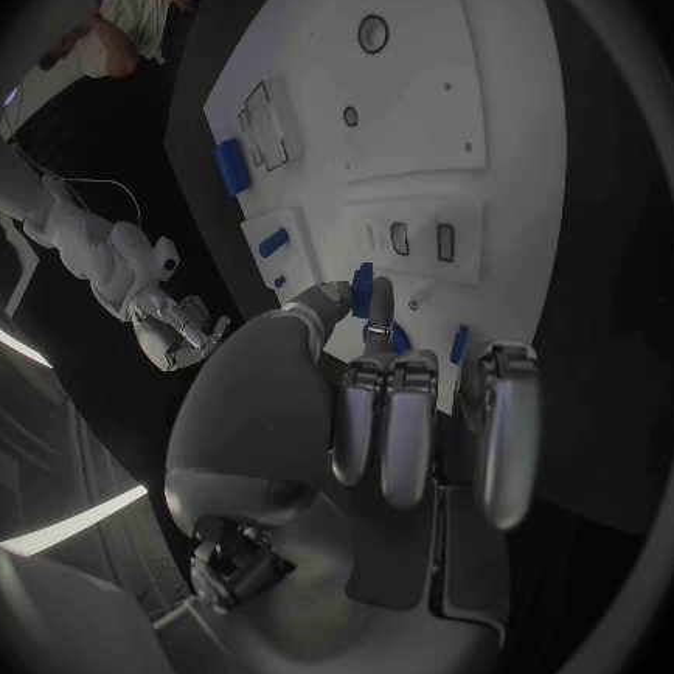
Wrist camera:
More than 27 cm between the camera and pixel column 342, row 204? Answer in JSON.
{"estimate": false}
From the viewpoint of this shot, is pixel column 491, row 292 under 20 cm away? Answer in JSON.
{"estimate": true}
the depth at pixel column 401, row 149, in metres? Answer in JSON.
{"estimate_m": 0.116}
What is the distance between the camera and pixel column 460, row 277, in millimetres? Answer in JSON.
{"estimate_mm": 139}
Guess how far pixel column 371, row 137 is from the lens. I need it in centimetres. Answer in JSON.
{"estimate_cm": 12.2}
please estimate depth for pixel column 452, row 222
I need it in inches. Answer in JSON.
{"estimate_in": 4.8}
